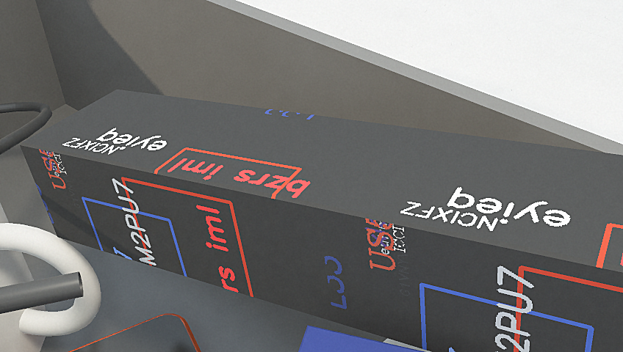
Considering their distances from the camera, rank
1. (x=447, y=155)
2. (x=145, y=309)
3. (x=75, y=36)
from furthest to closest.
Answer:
1. (x=75, y=36)
2. (x=145, y=309)
3. (x=447, y=155)

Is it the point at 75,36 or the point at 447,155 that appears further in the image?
the point at 75,36

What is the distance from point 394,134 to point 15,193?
0.841 feet

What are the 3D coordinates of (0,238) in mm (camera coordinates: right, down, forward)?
(-110, 22, 221)

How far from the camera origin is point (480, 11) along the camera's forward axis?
1.754ft

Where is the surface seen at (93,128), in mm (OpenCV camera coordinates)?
(-73, -16, 210)

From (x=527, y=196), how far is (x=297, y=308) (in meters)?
0.072

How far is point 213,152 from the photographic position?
0.185m

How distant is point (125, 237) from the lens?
8.06 inches

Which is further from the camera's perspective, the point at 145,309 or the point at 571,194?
the point at 145,309

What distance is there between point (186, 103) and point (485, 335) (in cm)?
12.8

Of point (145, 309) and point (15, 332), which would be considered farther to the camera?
point (145, 309)

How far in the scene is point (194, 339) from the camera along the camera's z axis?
0.274 meters

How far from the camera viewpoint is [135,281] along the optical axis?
30.6 centimetres

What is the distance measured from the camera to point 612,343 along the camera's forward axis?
0.131 m

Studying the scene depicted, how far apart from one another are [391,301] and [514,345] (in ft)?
0.101

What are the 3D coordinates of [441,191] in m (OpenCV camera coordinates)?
(0.032, 0.004, 0.152)

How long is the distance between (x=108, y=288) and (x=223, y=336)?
64 millimetres

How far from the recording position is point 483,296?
14.2cm

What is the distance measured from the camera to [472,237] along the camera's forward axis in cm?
13.6

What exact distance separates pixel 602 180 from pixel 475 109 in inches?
3.12

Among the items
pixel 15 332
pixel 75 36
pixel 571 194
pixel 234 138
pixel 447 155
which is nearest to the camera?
pixel 571 194

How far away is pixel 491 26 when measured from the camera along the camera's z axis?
51.5cm
